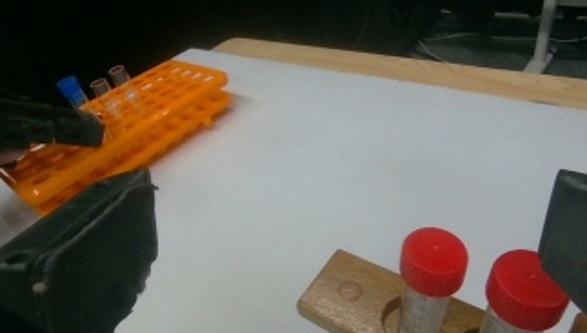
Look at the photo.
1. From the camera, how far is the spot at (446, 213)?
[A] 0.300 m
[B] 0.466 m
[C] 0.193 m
A
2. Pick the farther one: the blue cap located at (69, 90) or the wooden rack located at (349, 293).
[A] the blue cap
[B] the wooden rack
A
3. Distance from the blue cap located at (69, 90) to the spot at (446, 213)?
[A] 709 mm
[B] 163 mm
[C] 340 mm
C
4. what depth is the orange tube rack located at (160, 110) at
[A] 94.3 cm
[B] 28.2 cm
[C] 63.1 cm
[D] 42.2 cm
D
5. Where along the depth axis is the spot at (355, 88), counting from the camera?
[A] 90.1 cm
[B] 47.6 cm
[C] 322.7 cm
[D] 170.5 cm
B
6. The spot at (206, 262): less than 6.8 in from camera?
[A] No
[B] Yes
A
